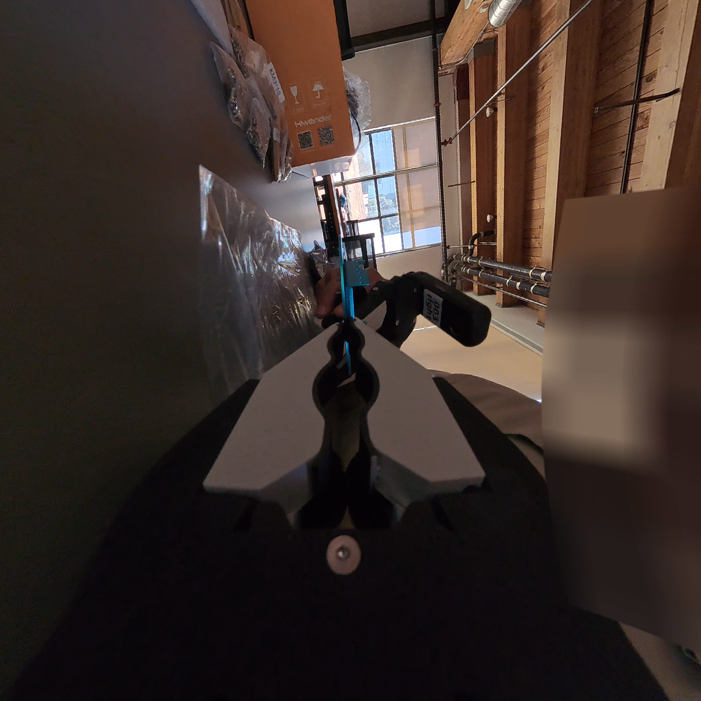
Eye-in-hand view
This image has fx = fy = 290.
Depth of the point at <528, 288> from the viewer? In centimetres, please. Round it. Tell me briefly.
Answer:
The point at <528, 288> has a depth from the camera of 369 cm.
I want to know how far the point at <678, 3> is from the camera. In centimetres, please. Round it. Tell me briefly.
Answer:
The point at <678, 3> appears at a camera distance of 193 cm.
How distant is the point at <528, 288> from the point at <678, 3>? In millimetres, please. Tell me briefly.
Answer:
The distance from the point at <678, 3> to the point at <528, 288> is 2320 mm.
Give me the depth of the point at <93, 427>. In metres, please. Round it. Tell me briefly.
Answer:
The point at <93, 427> appears at a camera distance of 0.07 m.
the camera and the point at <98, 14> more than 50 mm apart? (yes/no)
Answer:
yes
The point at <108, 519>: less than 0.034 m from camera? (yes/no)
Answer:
no
